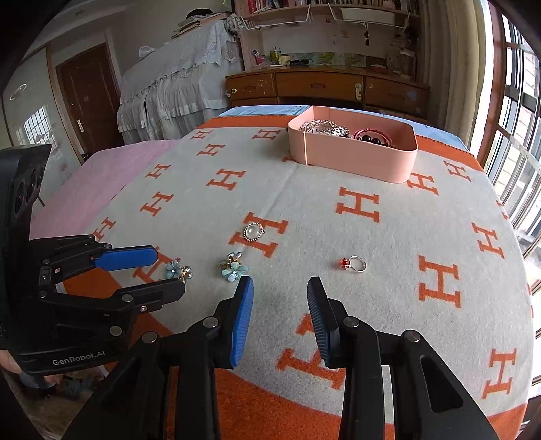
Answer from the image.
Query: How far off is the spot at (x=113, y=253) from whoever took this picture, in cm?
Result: 13.0 cm.
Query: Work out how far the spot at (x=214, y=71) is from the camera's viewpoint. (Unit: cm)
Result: 104.0 cm.
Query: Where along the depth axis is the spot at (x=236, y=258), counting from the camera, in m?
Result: 0.173 m.
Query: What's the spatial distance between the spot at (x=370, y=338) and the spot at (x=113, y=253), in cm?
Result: 18.4 cm.
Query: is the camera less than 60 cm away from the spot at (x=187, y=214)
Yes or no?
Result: Yes.
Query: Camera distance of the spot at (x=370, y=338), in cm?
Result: 6.5 cm.
